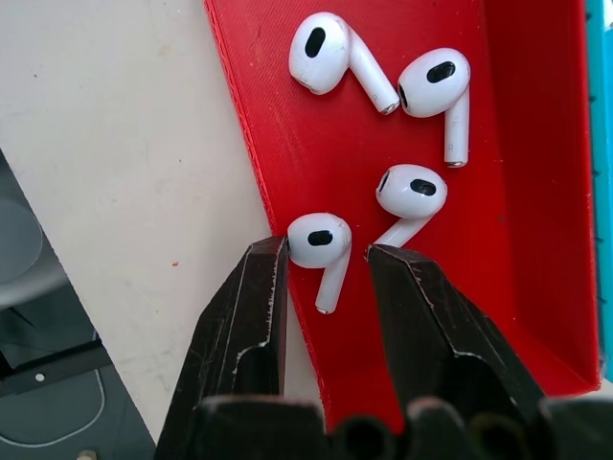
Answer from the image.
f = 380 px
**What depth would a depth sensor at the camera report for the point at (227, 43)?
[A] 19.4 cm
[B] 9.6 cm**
B

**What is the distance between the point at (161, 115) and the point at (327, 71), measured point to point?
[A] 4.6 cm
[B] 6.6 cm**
A

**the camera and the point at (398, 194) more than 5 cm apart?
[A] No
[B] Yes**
B

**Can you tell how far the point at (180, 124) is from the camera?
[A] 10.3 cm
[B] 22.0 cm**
A

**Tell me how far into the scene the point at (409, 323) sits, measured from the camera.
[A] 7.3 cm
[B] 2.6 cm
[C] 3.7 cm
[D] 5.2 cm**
A

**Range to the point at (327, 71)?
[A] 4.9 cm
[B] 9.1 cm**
B

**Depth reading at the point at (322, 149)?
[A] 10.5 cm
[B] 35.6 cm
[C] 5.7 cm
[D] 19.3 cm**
A

